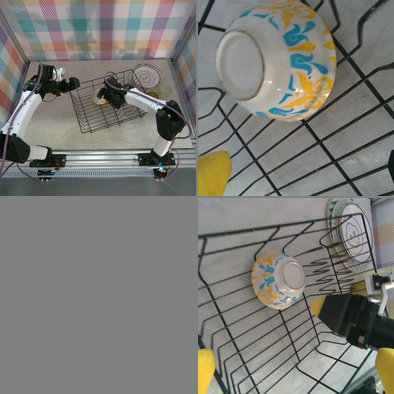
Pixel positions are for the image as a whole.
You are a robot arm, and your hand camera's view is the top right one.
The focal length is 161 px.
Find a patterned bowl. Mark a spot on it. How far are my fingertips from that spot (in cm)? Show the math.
Where the fingertips would meet: pixel (309, 159), depth ~ 9.3 cm
Patterned bowl: pixel (276, 61), depth ~ 11.1 cm
Forward = object depth - fingertip depth = 11.1 - 9.3 = 1.8 cm
Right of the fingertips ~ -2.3 cm
Down from the fingertips ~ -6.0 cm
Distance = sqrt(forward**2 + right**2 + down**2) = sqrt(1.8**2 + (-2.3)**2 + (-6.0)**2) = 6.7 cm
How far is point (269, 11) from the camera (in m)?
0.120
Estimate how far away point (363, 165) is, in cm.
18.2
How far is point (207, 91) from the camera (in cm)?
27.8
